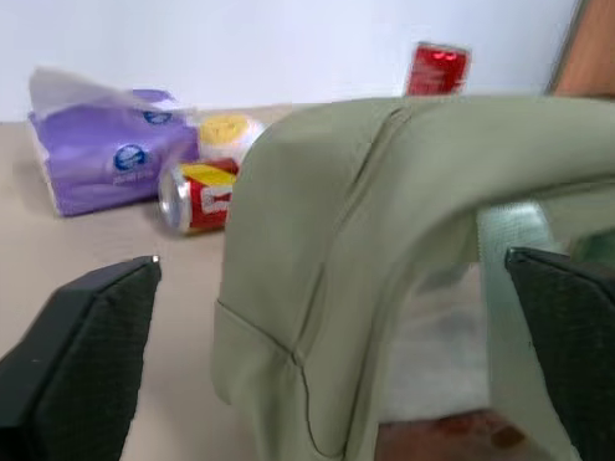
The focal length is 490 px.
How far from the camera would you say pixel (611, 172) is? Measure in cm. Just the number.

12.2

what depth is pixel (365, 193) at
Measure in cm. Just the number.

12.5

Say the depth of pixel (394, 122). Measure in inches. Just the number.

5.3

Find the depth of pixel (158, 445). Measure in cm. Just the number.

21.6

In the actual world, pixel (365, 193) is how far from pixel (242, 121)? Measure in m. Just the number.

0.343

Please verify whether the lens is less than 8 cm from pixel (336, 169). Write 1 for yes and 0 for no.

0

